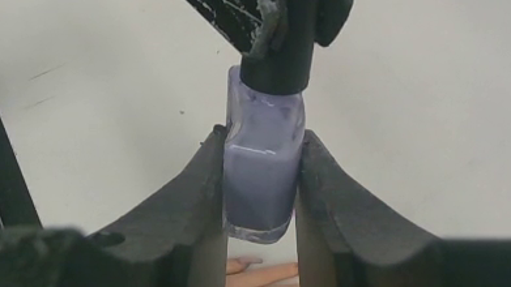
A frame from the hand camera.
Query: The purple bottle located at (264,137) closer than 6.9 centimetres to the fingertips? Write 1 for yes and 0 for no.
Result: 1
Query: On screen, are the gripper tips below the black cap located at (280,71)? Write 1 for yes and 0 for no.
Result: 1.
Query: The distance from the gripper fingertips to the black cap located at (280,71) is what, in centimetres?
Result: I'd put it at 4 centimetres.
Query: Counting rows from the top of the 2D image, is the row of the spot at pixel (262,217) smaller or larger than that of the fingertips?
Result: The row number is larger for the spot at pixel (262,217).
